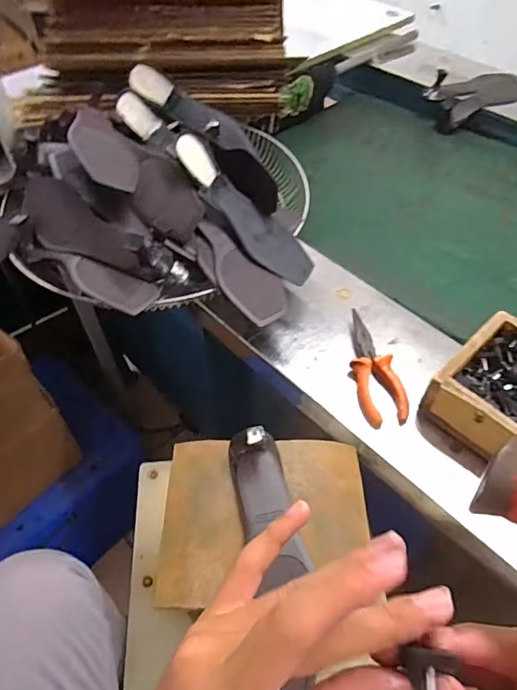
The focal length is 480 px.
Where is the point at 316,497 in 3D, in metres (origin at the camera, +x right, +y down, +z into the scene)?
(0.055, 0.143, 0.452)

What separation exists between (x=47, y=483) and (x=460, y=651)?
0.95 metres

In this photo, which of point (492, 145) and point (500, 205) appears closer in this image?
point (500, 205)

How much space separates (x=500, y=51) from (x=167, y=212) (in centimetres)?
183.6

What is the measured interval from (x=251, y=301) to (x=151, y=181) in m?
0.20

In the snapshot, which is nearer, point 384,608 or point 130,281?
point 384,608

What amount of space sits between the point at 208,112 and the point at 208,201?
0.795 ft

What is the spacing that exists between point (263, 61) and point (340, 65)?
0.31m

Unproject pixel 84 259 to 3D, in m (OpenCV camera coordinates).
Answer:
(-0.201, -0.099, 0.554)

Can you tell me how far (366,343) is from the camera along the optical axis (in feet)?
1.90

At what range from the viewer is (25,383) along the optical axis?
2.669 ft

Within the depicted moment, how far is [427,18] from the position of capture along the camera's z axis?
6.203 ft

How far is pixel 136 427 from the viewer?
1254 millimetres

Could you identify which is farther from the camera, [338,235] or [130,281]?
[338,235]

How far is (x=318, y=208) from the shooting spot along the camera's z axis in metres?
0.84

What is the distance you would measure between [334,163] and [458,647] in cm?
88.9

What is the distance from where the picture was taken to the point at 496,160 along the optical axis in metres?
0.93

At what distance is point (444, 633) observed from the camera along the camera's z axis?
18.8 centimetres

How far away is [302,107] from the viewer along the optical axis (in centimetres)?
105.3

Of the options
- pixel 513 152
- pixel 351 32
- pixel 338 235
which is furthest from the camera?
pixel 351 32

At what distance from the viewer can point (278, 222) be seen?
62.9cm

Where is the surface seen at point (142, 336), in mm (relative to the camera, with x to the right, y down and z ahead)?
(-317, -24, 1310)

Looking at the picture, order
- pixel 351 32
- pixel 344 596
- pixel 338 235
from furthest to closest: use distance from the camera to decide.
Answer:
1. pixel 351 32
2. pixel 338 235
3. pixel 344 596
